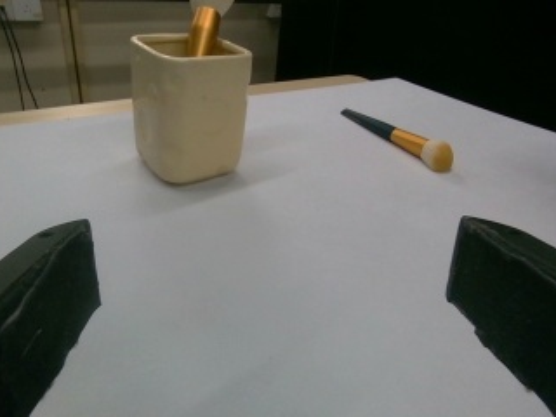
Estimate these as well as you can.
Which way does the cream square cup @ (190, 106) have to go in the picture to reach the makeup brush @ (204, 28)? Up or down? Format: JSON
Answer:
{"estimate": "up"}
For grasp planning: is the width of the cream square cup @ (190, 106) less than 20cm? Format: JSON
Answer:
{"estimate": true}
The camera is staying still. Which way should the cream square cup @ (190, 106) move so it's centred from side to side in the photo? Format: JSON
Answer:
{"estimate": "right"}
